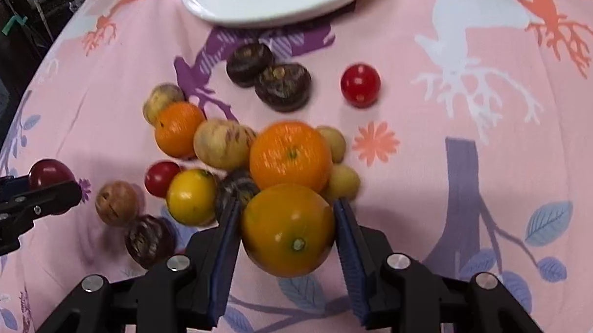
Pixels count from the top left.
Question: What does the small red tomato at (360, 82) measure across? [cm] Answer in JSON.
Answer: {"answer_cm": 2.9}

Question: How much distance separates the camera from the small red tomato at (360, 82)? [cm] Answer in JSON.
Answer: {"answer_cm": 20.7}

